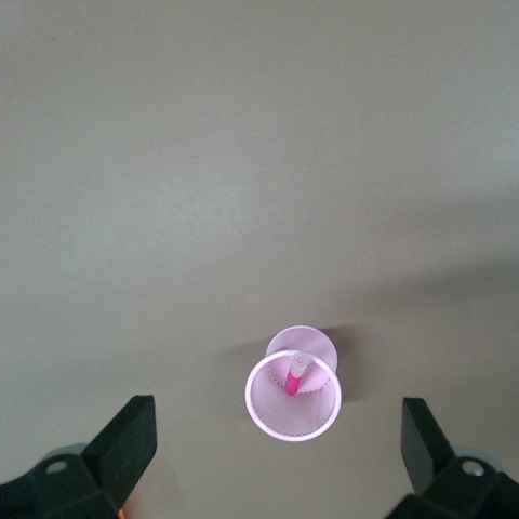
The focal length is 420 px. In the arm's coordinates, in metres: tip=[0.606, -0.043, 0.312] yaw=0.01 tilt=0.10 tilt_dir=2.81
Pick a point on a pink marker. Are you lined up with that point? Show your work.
Pink marker: pixel (301, 359)
Where the gripper would land: (323, 303)
Error right in the picture ≈ -0.016 m
Error up in the picture ≈ -0.038 m
Picture right, in the arm's axes = (cos(yaw), sin(yaw)) = (cos(0.01), sin(0.01)) = (1.000, 0.010)
Picture up, in the arm's axes = (-sin(yaw), cos(yaw)) = (-0.010, 1.000)
Move = error right × picture right + error up × picture up = -0.016 × (1.000, 0.010) + (-0.038) × (-0.010, 1.000) = (-0.016, -0.038) m
New position = tip + move = (0.606, -0.043) + (-0.016, -0.038) = (0.590, -0.081) m
Length of the move = √((-0.016)² + (-0.038)²) = 0.041 m
Lined up (within 0.02 m)? 0.041 ≥ 0.02, so no
